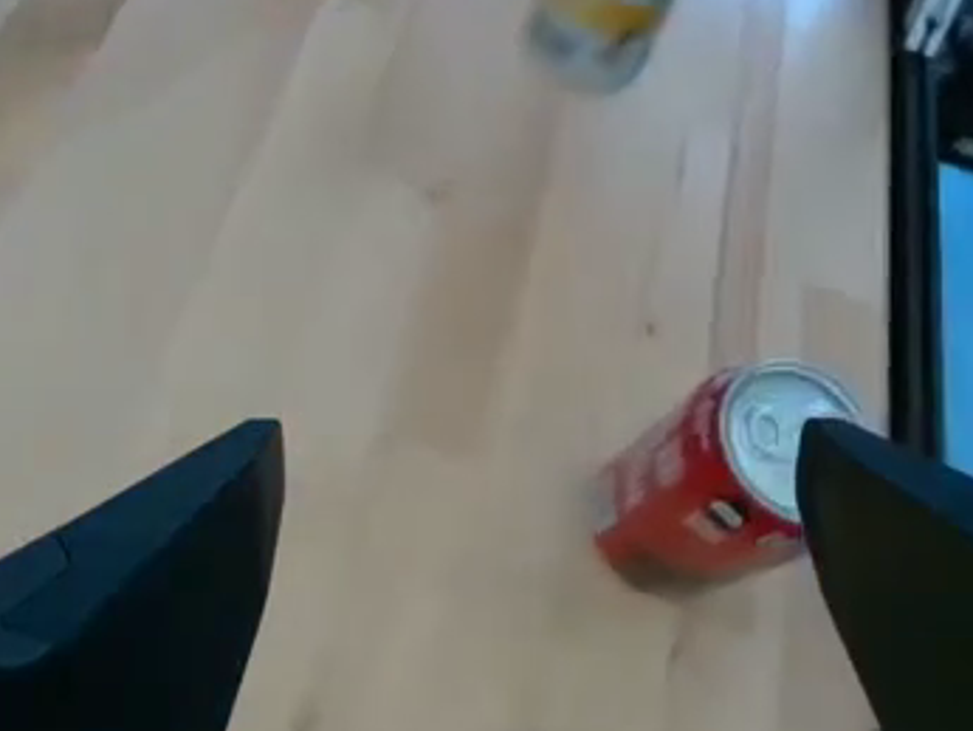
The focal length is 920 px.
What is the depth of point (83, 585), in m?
0.066
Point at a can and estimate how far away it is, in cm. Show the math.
Pixel: (700, 523)
Endpoints: (674, 413), (792, 554)
Size in the image = √((792 − 674)² + (554 − 413)²) = 184 px
Real size ≈ 5.7 cm
Depth = focal length × real size ÷ size in the image = 920 × 5.7 ÷ 184 = 28.5 cm
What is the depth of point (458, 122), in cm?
47.1
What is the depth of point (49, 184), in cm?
41.4
